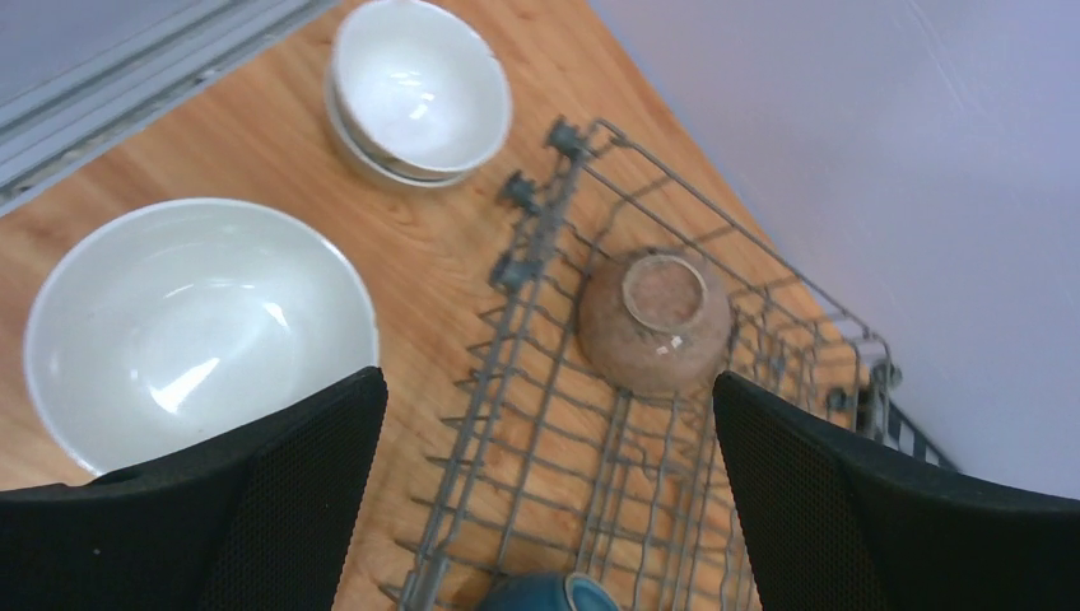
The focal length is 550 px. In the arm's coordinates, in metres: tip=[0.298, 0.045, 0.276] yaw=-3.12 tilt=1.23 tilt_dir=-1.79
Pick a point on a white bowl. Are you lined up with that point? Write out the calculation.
White bowl: at (204, 312)
Where the gripper would land if it went straight down: (326, 427)
Gap right in the image: about -0.082 m
Gap up in the image: about 0.061 m
Image right, in the arm's axes = (cos(yaw), sin(yaw)) = (cos(-3.12), sin(-3.12)) = (-1.000, -0.022)
Image up, in the arm's axes = (-sin(yaw), cos(yaw)) = (0.022, -1.000)
Move = gap right * image right + gap up * image up = -0.082 * (-1.000, -0.022) + 0.061 * (0.022, -1.000) = (0.083, -0.059) m
Target = tip + move = (0.298, 0.045) + (0.083, -0.059) = (0.381, -0.014) m
Distance to move = sqrt(0.083^2 + (-0.059)^2) = 0.102 m
Lined up (within 0.02 m)? 0.102 >= 0.02, so no
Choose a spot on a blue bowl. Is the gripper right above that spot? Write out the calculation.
Blue bowl: at (578, 588)
Where the gripper would land if it went straight down: (326, 427)
Gap right in the image: about 0.149 m
Gap up in the image: about -0.097 m
Image right, in the arm's axes = (cos(yaw), sin(yaw)) = (cos(-3.12), sin(-3.12)) = (-1.000, -0.022)
Image up, in the arm's axes = (-sin(yaw), cos(yaw)) = (0.022, -1.000)
Move = gap right * image right + gap up * image up = 0.149 * (-1.000, -0.022) + (-0.097) * (0.022, -1.000) = (-0.151, 0.094) m
Target = tip + move = (0.298, 0.045) + (-0.151, 0.094) = (0.147, 0.139) m
Distance to move = sqrt((-0.151)^2 + 0.094^2) = 0.178 m
Lined up (within 0.02 m)? 0.178 >= 0.02, so no
